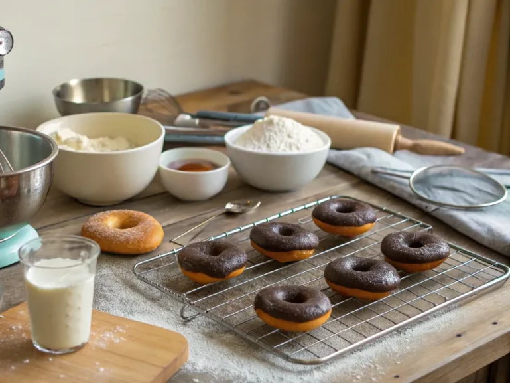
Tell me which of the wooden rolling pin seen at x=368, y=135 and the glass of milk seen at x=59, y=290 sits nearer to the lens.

the glass of milk

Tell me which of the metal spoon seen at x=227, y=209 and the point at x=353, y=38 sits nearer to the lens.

the metal spoon seen at x=227, y=209

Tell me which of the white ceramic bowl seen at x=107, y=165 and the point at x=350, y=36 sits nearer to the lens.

the white ceramic bowl seen at x=107, y=165

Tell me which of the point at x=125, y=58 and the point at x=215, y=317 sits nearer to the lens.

the point at x=215, y=317

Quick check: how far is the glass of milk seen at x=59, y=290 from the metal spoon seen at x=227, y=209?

0.44 m

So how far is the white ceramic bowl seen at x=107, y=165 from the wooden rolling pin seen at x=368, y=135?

0.48 m

